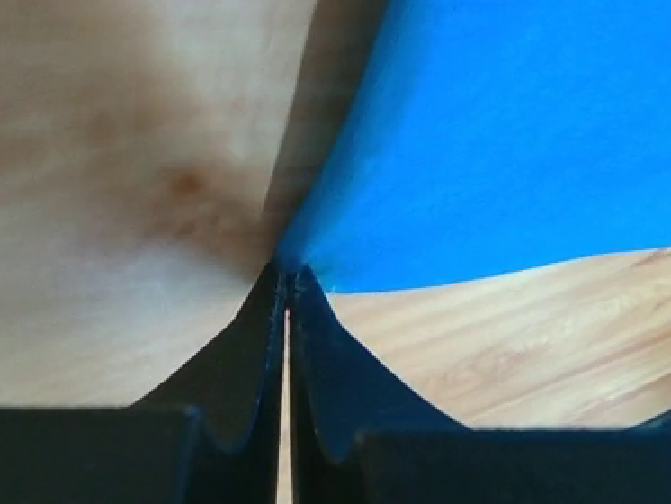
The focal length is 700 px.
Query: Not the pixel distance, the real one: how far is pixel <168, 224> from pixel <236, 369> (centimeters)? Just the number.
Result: 4.3
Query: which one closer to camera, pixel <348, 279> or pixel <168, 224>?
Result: pixel <168, 224>
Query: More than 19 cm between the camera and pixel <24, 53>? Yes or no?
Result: no
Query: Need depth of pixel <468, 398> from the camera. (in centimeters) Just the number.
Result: 26.9
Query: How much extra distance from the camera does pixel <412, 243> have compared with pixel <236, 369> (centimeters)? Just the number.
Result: 6.9
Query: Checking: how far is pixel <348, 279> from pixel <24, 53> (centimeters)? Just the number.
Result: 9.0
